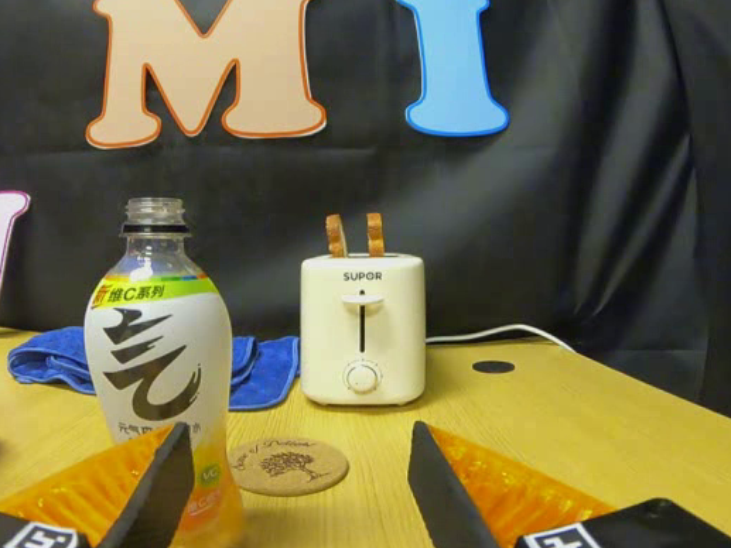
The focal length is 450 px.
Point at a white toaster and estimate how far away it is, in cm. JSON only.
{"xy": [362, 332], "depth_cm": 45.6}
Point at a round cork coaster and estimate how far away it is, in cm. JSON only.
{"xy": [287, 466], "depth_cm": 32.0}
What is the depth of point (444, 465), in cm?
11.1
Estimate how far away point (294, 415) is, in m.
0.431
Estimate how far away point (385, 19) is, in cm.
76.6
